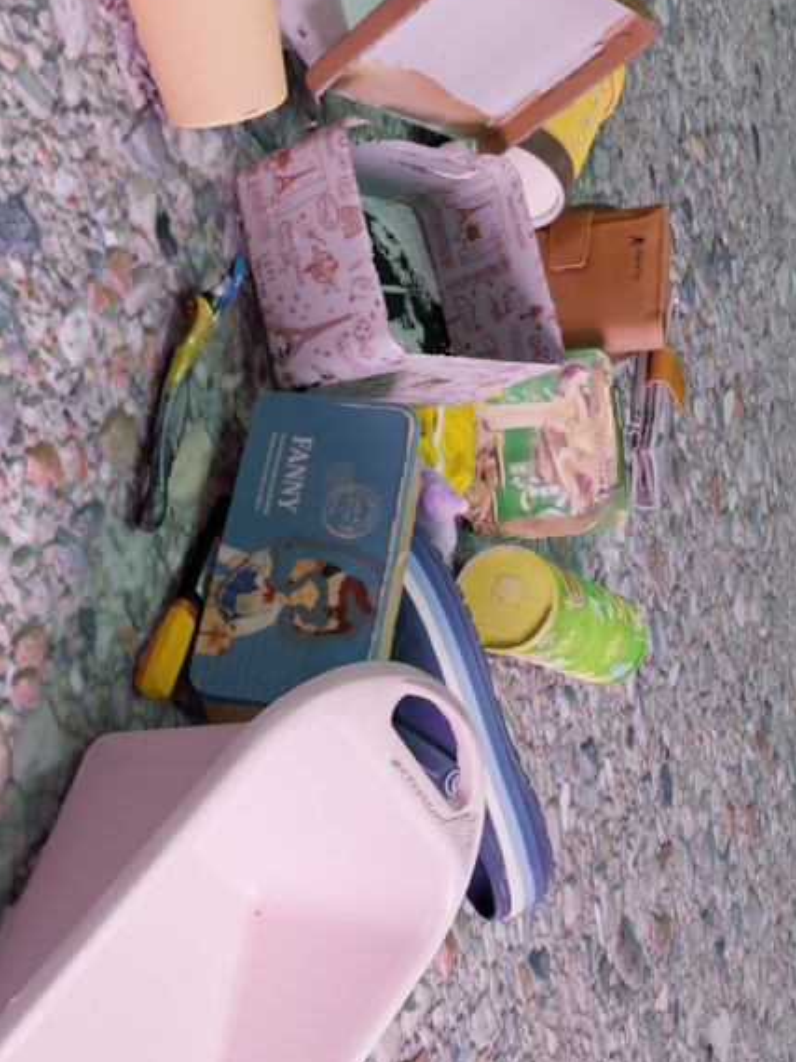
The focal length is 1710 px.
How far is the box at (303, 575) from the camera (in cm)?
82.9
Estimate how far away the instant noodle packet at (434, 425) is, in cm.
102.3
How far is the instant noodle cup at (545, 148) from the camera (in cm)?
112.0
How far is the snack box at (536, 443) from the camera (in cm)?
114.0
